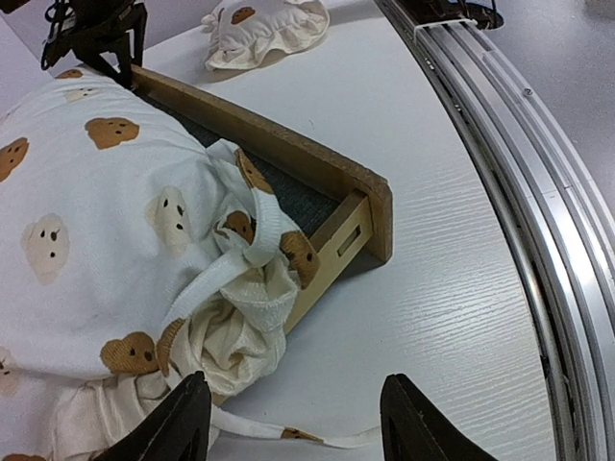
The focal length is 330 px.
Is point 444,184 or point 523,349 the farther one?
point 444,184

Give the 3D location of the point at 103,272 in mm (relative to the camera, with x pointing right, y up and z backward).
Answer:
(-106, -26, -156)

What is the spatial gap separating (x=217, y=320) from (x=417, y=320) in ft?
0.503

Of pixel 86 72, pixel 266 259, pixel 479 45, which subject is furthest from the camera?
pixel 479 45

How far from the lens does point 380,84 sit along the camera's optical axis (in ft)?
1.174

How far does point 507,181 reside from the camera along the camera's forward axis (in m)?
0.260

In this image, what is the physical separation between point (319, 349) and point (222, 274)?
0.414 feet

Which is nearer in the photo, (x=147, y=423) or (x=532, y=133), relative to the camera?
(x=147, y=423)

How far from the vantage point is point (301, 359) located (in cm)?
24.5

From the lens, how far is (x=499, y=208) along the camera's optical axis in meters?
0.257

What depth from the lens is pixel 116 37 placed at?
10.39 inches

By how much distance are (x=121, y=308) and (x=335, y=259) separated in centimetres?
13.2

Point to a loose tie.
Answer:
[288, 435]

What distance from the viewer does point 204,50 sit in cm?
50.2

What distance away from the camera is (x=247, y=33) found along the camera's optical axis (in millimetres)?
413

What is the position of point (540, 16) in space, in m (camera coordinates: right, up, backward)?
(0.387, 0.332, -0.348)

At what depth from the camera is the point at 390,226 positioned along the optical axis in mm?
219

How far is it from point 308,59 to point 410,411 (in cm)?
43.9

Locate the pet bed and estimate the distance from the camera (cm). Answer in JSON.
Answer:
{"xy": [288, 146], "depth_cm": 21.9}
